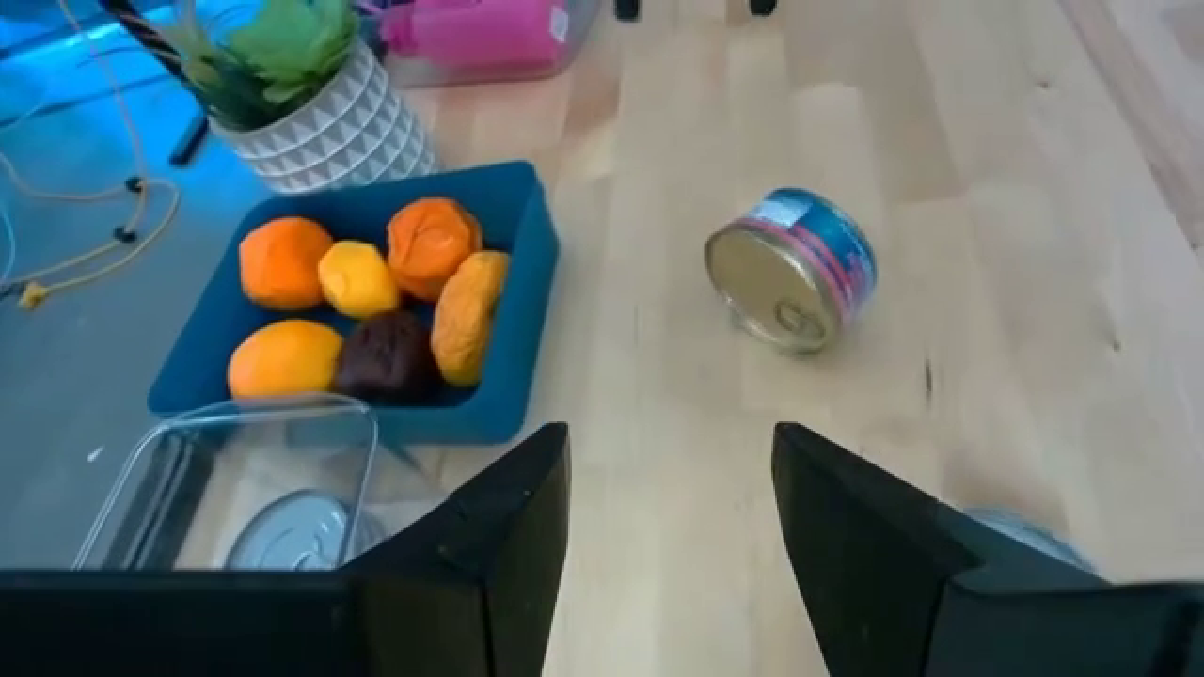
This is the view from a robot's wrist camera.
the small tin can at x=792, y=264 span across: 0.083 metres.
